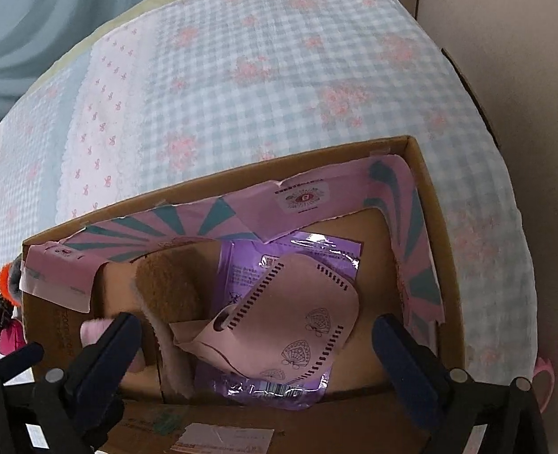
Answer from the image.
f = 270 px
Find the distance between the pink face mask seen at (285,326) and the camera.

About 16.9 centimetres.

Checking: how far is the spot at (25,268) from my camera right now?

About 16.5 centimetres.

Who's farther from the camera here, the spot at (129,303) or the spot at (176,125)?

The spot at (176,125).

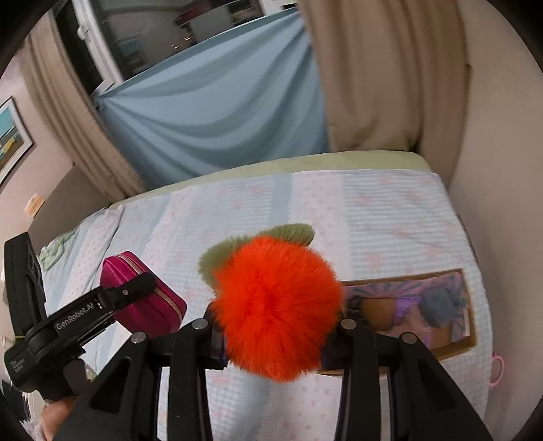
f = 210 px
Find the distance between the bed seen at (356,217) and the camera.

About 55.9 centimetres.

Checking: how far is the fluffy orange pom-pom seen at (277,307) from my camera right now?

About 7.6 centimetres.

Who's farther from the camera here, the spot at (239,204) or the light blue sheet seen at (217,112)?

The light blue sheet seen at (217,112).

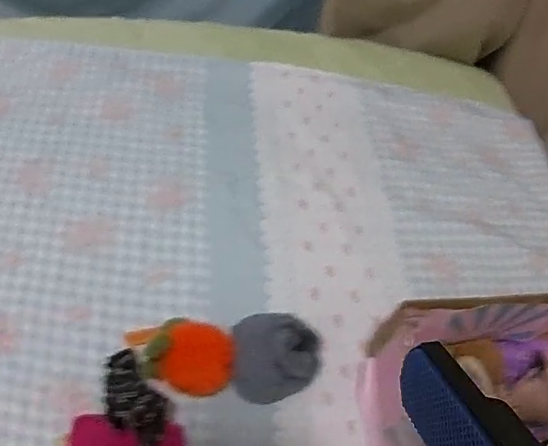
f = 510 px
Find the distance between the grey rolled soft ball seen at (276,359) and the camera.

About 44.4 centimetres.

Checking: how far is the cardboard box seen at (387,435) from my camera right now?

About 44.8 centimetres.

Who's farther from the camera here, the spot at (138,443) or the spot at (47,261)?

The spot at (47,261).

